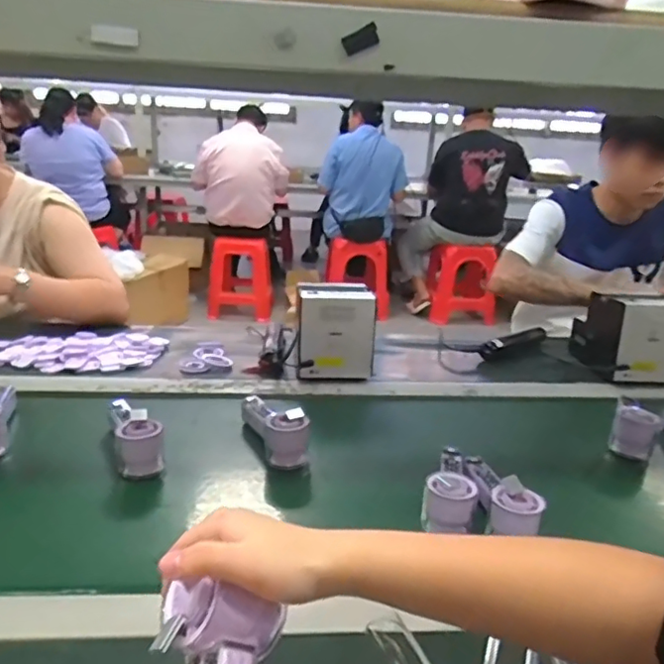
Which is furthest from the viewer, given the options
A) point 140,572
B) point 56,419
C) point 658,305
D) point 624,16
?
point 658,305

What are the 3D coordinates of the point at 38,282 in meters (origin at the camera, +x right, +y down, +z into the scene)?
(-0.567, -0.095, 1.119)

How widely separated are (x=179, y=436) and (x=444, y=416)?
41.0 cm

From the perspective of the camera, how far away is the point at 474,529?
26.43 inches

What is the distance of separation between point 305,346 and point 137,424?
0.333 metres

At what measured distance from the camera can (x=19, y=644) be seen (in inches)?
18.96

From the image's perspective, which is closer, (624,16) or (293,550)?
(293,550)

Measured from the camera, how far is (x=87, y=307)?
1.187m

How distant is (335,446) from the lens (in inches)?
32.71

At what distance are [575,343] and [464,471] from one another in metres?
0.590

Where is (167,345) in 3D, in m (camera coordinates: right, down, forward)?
(-0.313, 0.026, 1.108)

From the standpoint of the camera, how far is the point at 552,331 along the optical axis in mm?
1530

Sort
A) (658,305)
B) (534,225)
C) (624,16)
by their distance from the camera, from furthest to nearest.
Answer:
1. (534,225)
2. (658,305)
3. (624,16)

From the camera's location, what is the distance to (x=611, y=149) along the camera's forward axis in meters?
1.266

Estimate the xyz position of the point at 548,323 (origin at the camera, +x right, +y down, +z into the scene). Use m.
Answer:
(0.572, -0.022, 1.533)

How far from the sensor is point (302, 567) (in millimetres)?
348

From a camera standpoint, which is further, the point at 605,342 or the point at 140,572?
the point at 605,342

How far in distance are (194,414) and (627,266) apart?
1173 millimetres

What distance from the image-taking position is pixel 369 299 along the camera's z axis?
948mm

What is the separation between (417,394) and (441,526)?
0.340 meters

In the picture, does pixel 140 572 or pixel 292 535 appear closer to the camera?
pixel 292 535

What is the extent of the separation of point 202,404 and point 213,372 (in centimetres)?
12.2

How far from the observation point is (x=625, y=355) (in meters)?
1.024
